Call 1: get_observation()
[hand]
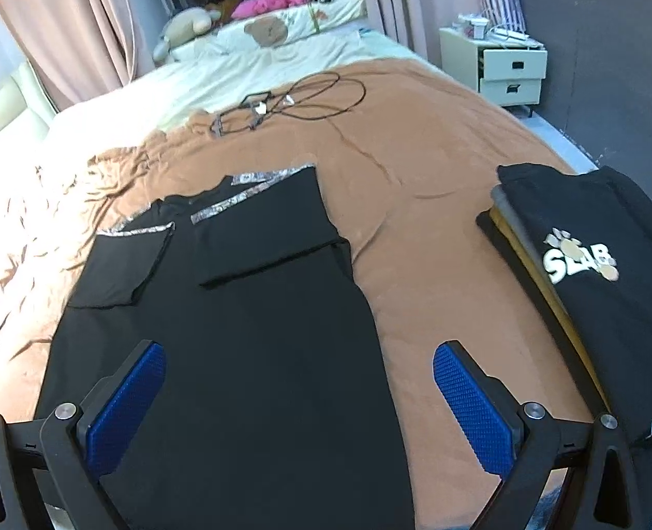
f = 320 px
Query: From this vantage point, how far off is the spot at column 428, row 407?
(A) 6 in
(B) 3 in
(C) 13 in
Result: (C) 13 in
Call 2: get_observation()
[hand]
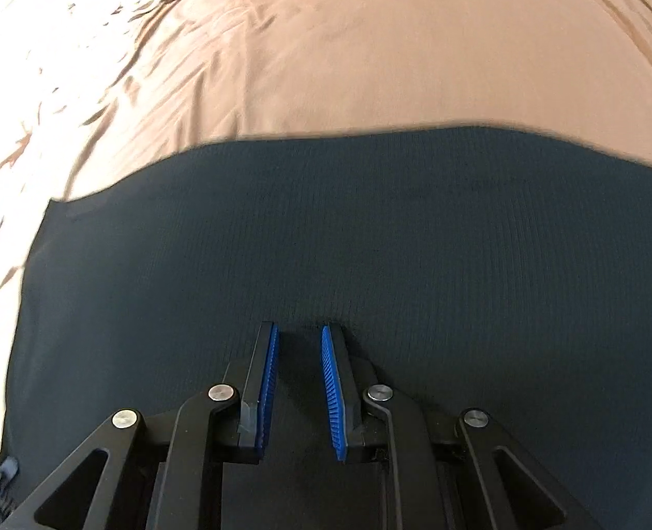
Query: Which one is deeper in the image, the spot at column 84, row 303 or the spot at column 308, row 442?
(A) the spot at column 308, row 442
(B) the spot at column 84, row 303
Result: (B) the spot at column 84, row 303
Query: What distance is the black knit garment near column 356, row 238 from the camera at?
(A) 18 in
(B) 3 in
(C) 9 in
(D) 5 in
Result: (D) 5 in
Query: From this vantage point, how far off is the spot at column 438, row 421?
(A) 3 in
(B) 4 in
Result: (A) 3 in
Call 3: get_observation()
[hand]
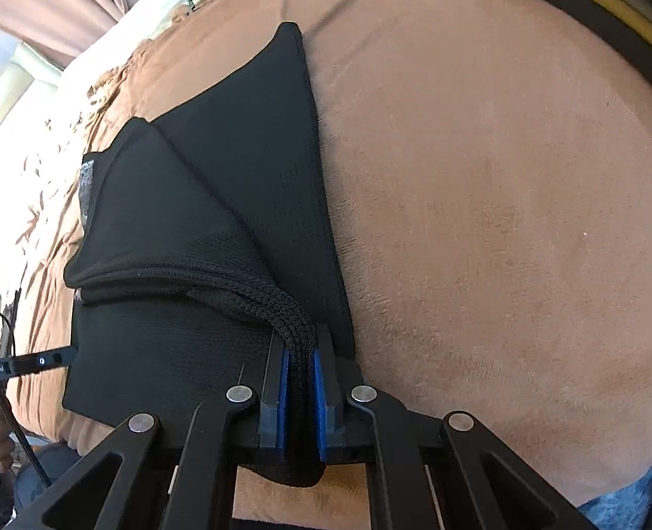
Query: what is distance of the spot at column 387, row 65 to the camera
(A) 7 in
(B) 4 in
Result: (A) 7 in
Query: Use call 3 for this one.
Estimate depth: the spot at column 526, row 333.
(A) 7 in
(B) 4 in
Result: (B) 4 in
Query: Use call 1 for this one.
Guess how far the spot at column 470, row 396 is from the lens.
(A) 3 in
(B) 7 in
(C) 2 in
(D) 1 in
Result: (A) 3 in
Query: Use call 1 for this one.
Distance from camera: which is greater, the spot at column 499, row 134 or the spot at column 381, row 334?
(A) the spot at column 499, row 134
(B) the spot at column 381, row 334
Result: (A) the spot at column 499, row 134
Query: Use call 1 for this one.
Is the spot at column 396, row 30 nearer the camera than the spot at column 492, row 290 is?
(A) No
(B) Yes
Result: (A) No
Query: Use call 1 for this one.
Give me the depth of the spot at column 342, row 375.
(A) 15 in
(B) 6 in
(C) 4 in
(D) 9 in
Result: (A) 15 in
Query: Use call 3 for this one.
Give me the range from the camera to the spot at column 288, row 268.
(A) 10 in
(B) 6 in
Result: (B) 6 in
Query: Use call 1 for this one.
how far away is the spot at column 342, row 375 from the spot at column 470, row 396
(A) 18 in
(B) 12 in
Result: (B) 12 in
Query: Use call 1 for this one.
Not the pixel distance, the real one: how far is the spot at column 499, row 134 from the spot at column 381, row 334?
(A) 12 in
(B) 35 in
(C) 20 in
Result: (C) 20 in
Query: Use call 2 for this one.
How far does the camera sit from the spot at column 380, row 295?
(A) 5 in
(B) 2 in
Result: (A) 5 in
